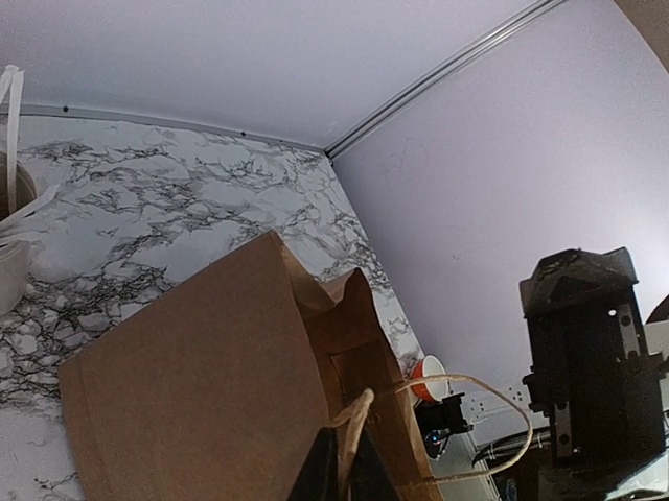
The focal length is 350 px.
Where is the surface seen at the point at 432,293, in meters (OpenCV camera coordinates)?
(0.250, 0.100, 0.943)

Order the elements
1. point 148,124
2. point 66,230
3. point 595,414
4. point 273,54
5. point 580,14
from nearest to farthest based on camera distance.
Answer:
point 595,414
point 66,230
point 148,124
point 273,54
point 580,14

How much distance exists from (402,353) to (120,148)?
28.99 inches

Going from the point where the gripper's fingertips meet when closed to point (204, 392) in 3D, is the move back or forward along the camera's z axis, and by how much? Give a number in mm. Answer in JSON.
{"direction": "forward", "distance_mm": 79}

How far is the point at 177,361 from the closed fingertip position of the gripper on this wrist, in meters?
0.136

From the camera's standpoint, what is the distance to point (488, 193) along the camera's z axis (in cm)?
83.5

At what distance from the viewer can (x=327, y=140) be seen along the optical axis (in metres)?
0.998

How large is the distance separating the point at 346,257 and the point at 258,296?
66.1 centimetres

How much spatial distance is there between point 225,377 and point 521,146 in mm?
861

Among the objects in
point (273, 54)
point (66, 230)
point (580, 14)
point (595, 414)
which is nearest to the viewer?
point (595, 414)

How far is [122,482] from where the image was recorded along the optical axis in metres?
0.200

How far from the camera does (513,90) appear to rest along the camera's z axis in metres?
0.761

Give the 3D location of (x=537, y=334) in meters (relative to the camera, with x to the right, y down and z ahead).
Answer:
(0.108, 0.043, 0.171)

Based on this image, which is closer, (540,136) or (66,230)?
(66,230)

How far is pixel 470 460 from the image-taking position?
0.840m

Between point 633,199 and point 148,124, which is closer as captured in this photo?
point 148,124

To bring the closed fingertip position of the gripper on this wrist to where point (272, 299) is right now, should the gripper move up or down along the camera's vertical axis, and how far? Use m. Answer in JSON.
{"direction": "up", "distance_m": 0.033}

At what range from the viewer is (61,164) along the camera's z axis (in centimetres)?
38.0

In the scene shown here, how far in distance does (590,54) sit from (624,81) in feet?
0.365

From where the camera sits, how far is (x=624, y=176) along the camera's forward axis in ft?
2.098

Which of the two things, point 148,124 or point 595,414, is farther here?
point 148,124

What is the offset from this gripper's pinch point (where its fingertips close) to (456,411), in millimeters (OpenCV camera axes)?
(247, 279, 590)

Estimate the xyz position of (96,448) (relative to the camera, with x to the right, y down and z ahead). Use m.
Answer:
(-0.211, 0.165, 0.223)

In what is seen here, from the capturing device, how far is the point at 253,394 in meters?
0.157

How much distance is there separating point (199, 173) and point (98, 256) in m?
0.261

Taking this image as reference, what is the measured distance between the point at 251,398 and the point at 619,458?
0.190 metres

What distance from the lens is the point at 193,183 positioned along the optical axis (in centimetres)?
57.1
